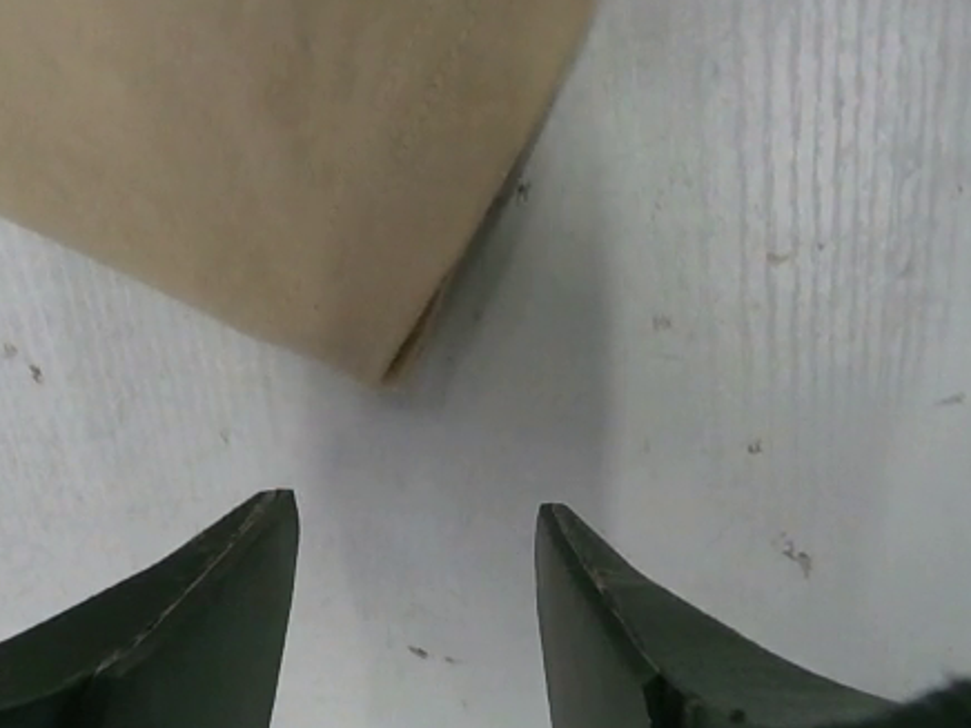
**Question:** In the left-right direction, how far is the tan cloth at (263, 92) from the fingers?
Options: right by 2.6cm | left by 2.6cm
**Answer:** left by 2.6cm

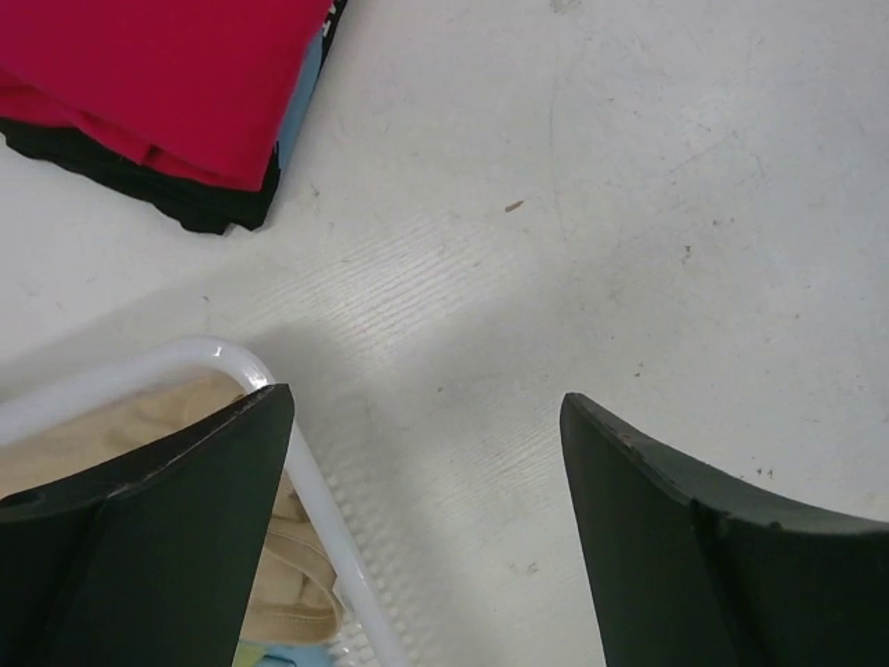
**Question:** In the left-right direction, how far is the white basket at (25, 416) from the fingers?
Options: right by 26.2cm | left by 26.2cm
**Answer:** left by 26.2cm

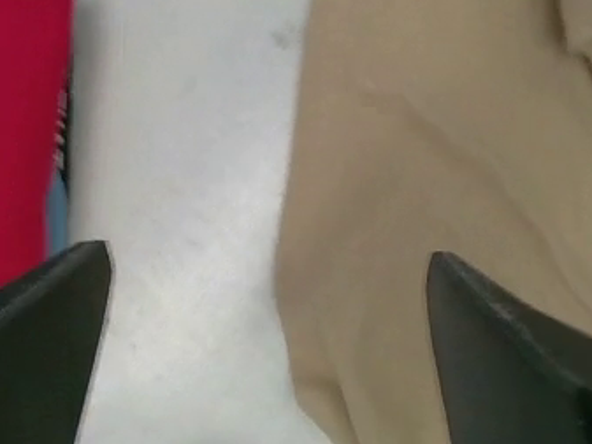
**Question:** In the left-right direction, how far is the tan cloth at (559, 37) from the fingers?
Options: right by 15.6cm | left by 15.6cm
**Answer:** right by 15.6cm

